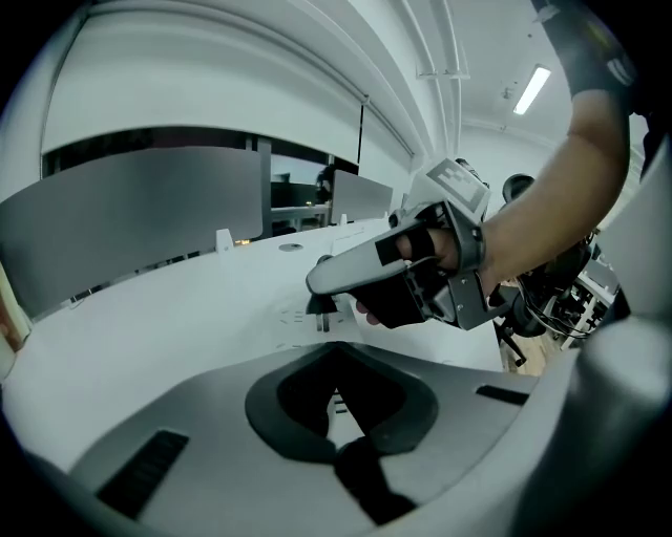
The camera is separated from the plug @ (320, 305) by 12 centimeters.
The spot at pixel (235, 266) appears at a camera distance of 30 centimeters.
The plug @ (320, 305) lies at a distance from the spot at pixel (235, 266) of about 26 centimeters.
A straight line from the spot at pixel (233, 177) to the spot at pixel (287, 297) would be 33 centimeters long.
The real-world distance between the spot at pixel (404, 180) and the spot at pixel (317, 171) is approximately 200 centimeters.
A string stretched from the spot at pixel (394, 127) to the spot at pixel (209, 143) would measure 187 centimeters.
